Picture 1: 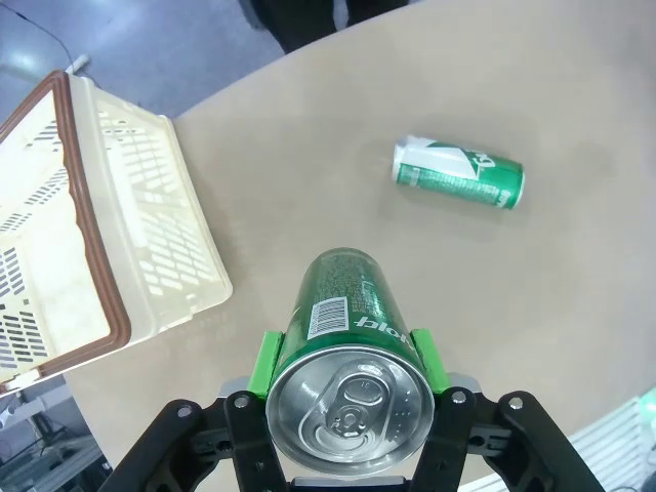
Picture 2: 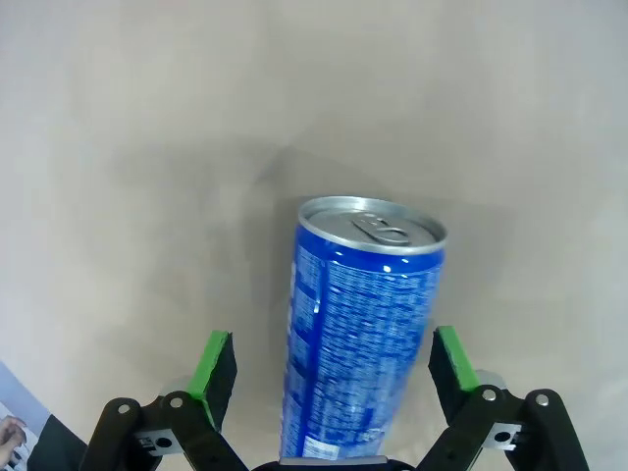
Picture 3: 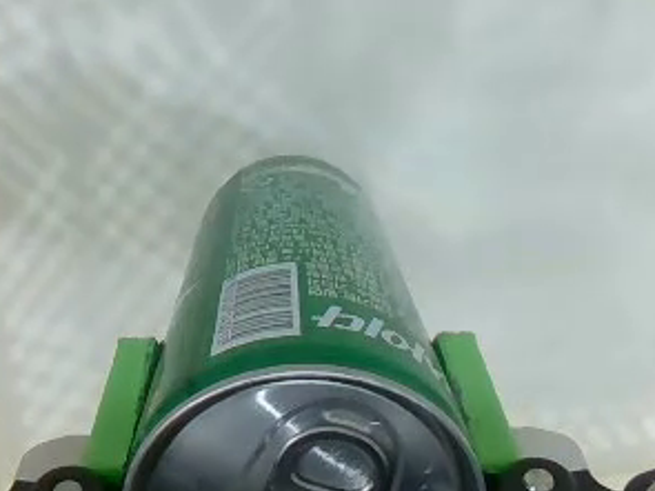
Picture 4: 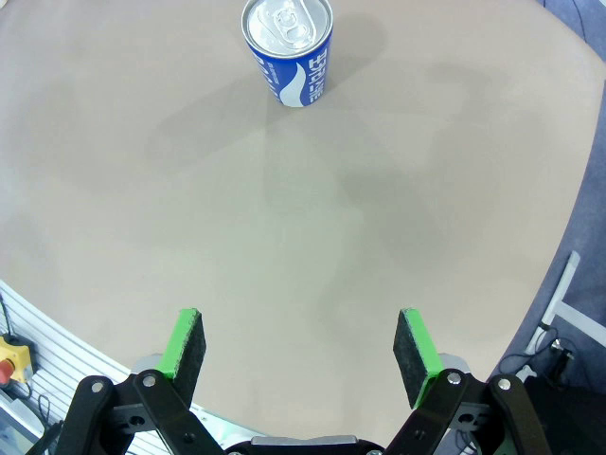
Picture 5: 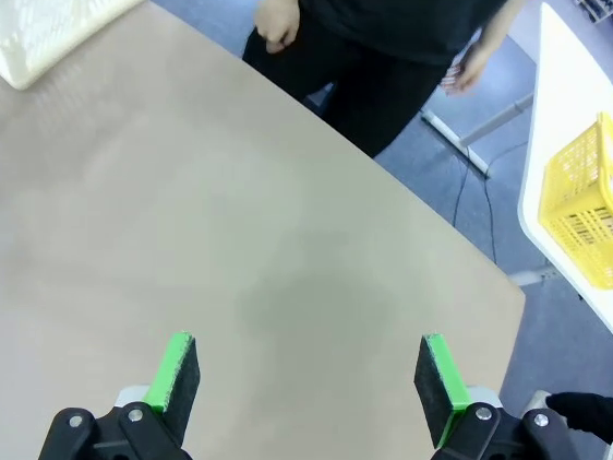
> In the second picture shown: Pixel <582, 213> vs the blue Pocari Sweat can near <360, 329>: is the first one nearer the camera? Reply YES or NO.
NO
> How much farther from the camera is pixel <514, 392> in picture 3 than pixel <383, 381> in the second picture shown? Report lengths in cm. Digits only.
14.5
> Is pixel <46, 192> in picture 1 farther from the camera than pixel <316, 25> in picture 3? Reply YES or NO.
YES
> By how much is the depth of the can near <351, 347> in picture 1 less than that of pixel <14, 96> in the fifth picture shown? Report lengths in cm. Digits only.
29.0
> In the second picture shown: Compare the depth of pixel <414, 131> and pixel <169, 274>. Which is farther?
pixel <169, 274>
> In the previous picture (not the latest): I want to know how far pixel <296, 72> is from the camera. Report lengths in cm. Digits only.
20.6
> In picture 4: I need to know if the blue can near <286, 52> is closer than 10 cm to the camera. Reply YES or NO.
NO
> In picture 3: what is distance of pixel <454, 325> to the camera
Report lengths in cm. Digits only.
24.9
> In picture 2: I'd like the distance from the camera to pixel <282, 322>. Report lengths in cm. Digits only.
16.6
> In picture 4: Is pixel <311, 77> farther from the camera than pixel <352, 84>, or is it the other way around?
pixel <352, 84>
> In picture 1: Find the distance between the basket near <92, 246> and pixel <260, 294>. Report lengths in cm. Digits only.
22.2
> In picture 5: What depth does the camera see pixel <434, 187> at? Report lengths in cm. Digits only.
178.2
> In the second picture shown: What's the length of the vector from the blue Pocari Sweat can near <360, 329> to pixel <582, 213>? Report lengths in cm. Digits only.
12.0
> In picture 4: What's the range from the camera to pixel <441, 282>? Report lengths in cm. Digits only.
33.5
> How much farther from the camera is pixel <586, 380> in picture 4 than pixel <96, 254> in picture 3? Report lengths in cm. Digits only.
97.7
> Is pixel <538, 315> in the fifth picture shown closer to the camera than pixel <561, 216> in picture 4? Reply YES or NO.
NO
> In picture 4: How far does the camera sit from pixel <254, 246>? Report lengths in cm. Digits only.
33.3
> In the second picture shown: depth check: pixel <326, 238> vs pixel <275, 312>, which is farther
pixel <275, 312>
